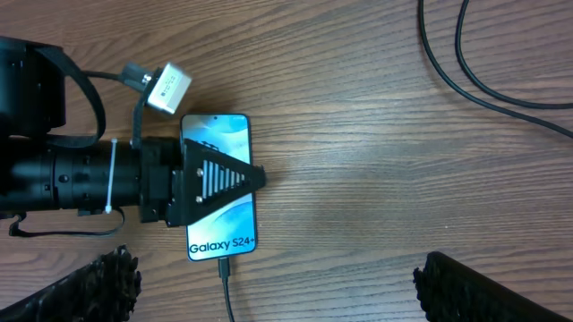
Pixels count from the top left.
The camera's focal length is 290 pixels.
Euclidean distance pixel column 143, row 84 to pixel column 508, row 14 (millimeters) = 348
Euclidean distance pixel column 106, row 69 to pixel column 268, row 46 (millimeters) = 225
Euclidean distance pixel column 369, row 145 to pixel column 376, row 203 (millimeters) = 62
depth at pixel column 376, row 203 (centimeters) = 30.5
